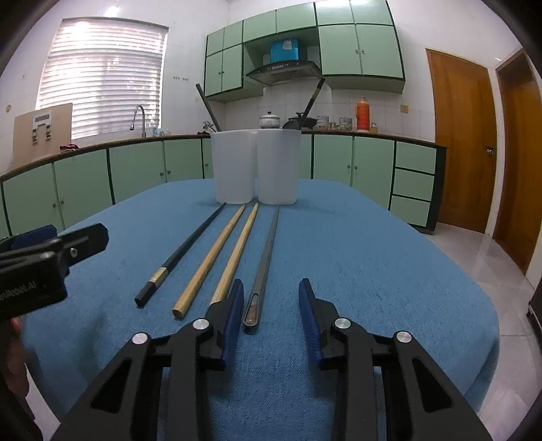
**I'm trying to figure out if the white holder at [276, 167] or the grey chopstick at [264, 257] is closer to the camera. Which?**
The grey chopstick.

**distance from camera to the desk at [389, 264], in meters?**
0.160 m.

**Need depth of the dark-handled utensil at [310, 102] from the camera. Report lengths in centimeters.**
27.5 cm.

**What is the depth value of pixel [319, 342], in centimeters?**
6.7 cm.

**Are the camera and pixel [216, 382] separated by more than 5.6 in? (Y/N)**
N.

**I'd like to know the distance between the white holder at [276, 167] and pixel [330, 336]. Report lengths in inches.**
11.3 in.

